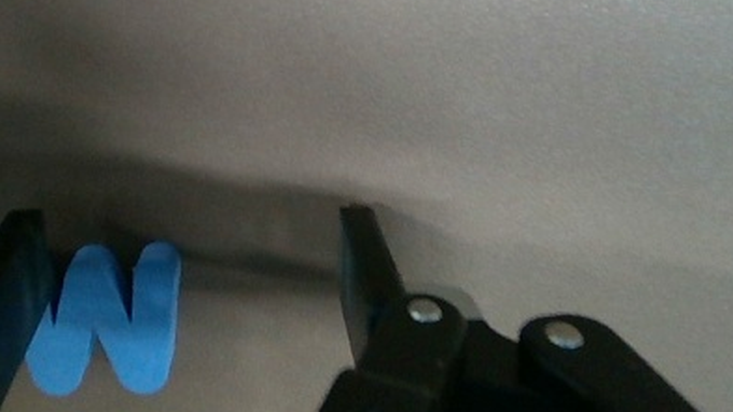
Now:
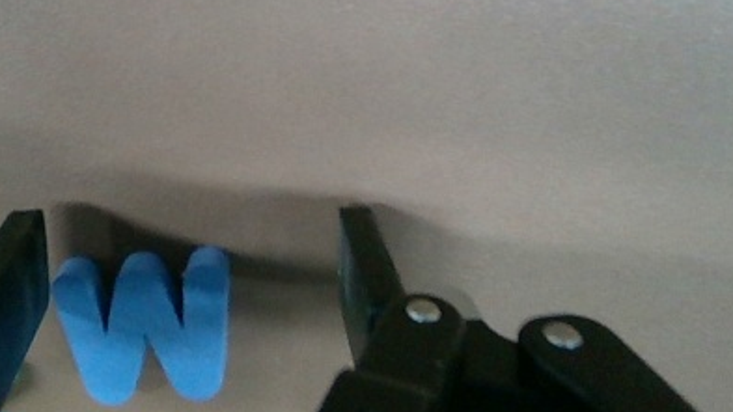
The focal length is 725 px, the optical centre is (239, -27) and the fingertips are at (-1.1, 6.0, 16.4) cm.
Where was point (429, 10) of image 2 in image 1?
[391, 19]
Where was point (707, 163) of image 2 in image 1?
[655, 186]
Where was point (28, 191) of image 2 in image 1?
[14, 182]
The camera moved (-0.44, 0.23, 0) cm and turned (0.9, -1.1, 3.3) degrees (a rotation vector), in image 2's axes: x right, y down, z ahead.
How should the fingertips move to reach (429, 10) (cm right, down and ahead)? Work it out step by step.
Same point in image 1: (391, 19)
Lens distortion: small
Corrected for the turn = (391, 19) rotated by (-0.9, 1.1, -3.3) degrees = (408, 21)
Shift in x = 408 − 429 = -21 px
Pixels from centre = 408 − 239 = 169 px
Depth = (focal length × move right − pixels from centre × move ahead) ÷ shift = (725 × (-0.44) − 169 × 0) ÷ (-21) = (-319 − 0) ÷ (-21) = -319 ÷ (-21) = 15.2 cm
Right of the camera = (x − centre x) × depth ÷ focal length = (429 − 239) × 15.2 ÷ 725 = 4.0 cm
Down from the camera = (y − centre y) × depth ÷ focal length = (10 − (-27)) × 15.2 ÷ 725 = 0.8 cm
From the fingertips = (right, down, depth) − fingertips = (4.0, 0.8, 15.2) − (-1.1, 6.0, 16.4) = (5.1, -5.2, -1.2) cm
Would closing now pinch that exact spot? no
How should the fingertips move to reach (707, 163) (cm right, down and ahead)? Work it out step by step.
Same point in image 1: (655, 186)
Lens distortion: small, but there's too little parallax to triangulate reliably
Depth ≈ 14.6 cm
Right of the camera ≈ 9.6 cm
Down from the camera ≈ 3.9 cm
From the fingertips = (right, down, depth) − fingertips = (9.6, 3.9, 14.6) − (-1.1, 6.0, 16.4) = (10.7, -2.1, -1.8) cm
Would closing now pinch that exact spot? no
